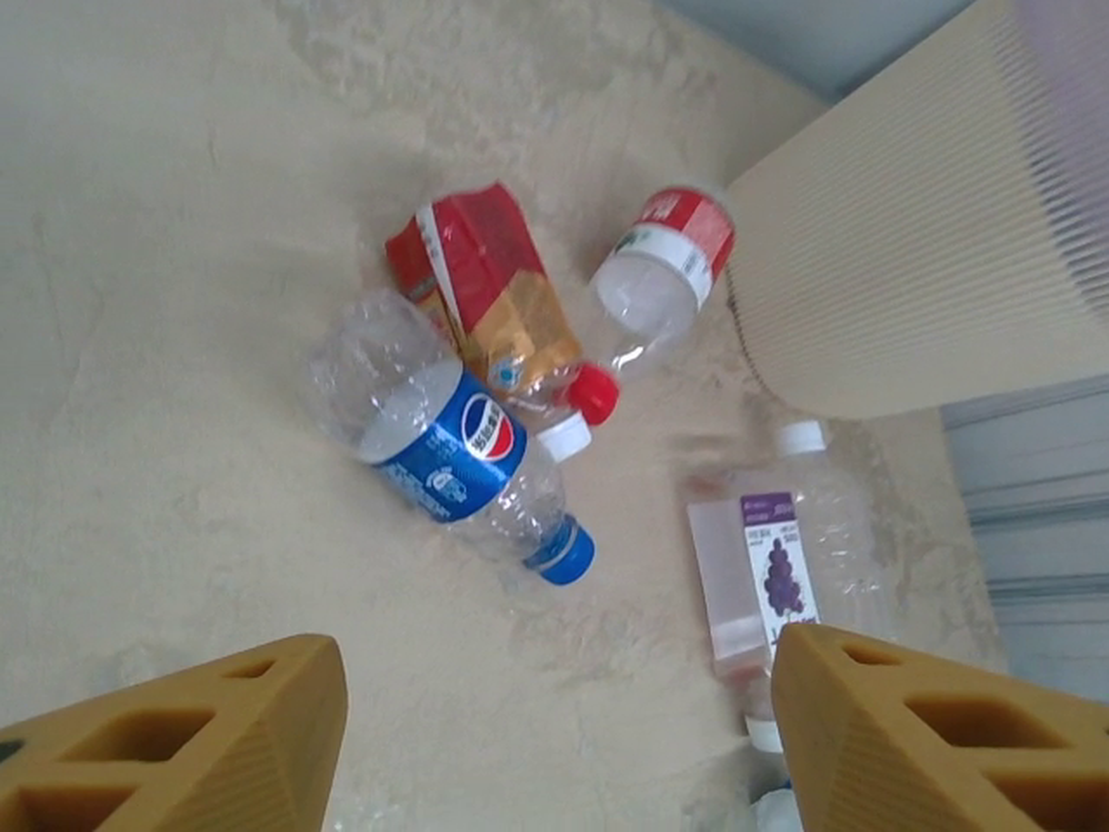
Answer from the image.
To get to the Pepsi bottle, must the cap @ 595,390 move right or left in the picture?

left

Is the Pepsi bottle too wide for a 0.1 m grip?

No.

